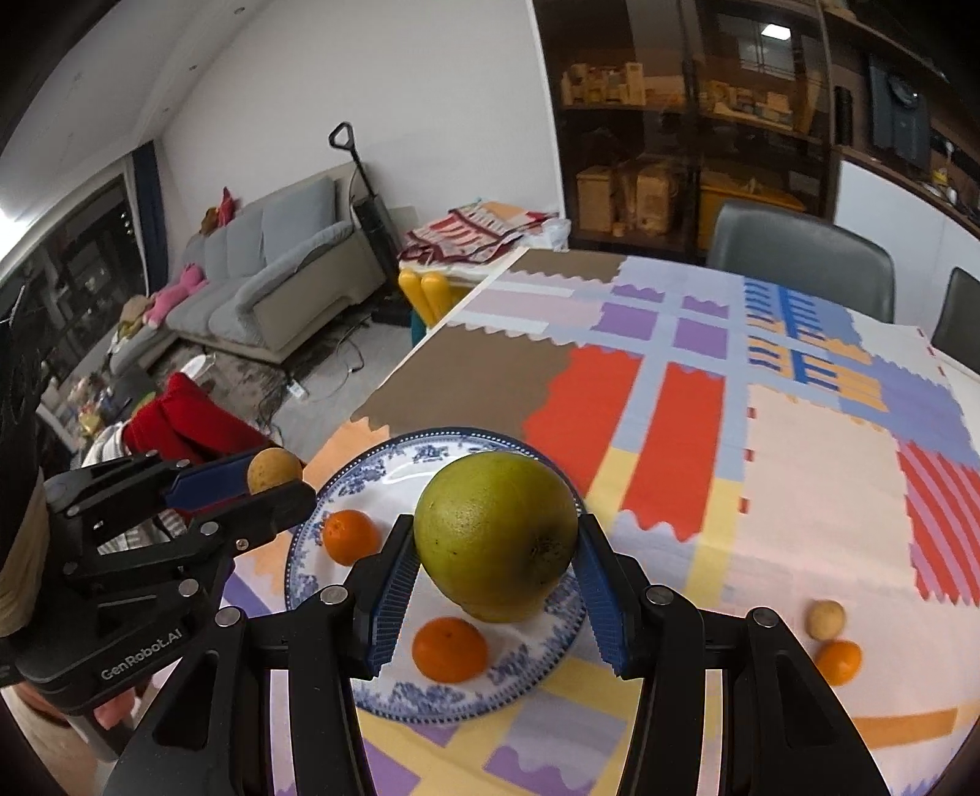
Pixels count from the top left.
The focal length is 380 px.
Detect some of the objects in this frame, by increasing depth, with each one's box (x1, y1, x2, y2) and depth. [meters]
orange tangerine: [412, 617, 489, 684]; 0.169 m
orange tangerine: [321, 509, 380, 566]; 0.228 m
blue and white plate: [285, 428, 586, 724]; 0.287 m
red cloth: [123, 372, 271, 464]; 0.358 m
cardboard box: [636, 165, 677, 235]; 0.963 m
cardboard box: [576, 165, 614, 233]; 1.030 m
gray sofa: [110, 165, 384, 374]; 1.449 m
black vacuum cleaner: [328, 122, 411, 326]; 1.567 m

